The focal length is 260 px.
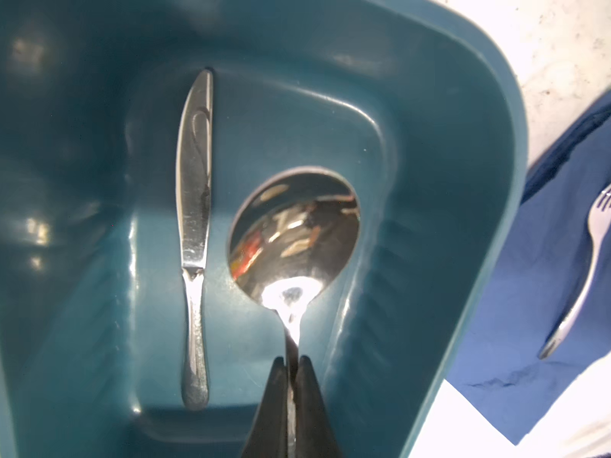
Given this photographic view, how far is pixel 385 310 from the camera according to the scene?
0.151 metres

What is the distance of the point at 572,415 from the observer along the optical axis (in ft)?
0.940

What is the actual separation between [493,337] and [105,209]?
0.903 feet

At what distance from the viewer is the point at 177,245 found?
138 millimetres

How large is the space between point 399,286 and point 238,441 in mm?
152

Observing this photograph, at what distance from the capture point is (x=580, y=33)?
0.152 metres

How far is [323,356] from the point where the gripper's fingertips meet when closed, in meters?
0.100

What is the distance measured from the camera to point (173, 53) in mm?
104

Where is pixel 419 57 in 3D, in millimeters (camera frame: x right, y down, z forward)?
(36, -51, 83)

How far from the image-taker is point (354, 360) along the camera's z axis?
17.2cm

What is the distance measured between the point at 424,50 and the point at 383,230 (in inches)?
3.64

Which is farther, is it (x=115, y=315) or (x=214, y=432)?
(x=214, y=432)

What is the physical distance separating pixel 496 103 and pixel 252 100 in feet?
0.319

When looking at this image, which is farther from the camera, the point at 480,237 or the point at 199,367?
the point at 199,367

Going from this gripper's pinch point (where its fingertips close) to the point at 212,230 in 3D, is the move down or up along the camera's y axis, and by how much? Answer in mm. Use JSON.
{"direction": "up", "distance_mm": 49}

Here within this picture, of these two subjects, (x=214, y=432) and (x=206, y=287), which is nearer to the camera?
(x=206, y=287)

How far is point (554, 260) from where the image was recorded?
20.2cm

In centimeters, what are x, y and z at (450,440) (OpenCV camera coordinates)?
(13.7, 18.8, 25.4)

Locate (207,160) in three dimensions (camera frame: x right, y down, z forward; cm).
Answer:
(-5.0, -3.3, 12.8)

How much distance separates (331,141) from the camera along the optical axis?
0.457 feet

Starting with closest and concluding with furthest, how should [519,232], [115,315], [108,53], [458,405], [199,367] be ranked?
[108,53] → [115,315] → [199,367] → [519,232] → [458,405]

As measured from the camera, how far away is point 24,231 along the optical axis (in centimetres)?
7.5

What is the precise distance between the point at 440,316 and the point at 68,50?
158 mm

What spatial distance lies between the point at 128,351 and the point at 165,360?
0.86 inches

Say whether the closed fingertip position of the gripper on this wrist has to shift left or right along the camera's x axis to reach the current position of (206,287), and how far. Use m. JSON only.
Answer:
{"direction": "left", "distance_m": 0.054}

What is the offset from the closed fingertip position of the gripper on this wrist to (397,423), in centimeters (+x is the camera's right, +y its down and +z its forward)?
(5.2, 4.2, 4.0)

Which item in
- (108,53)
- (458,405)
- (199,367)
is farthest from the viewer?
(458,405)
